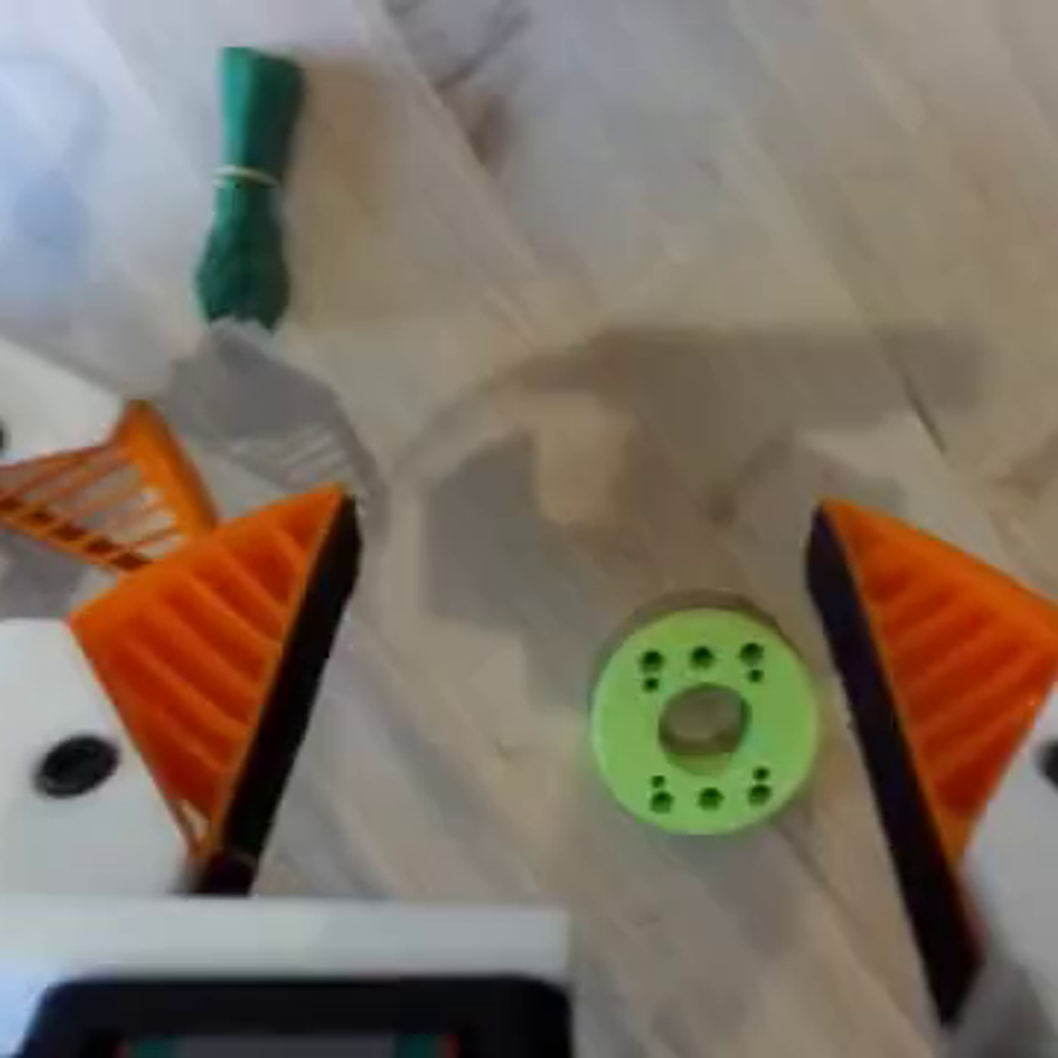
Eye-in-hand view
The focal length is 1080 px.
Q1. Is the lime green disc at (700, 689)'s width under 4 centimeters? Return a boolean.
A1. False

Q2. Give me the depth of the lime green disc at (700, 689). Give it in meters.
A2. 0.427 meters.

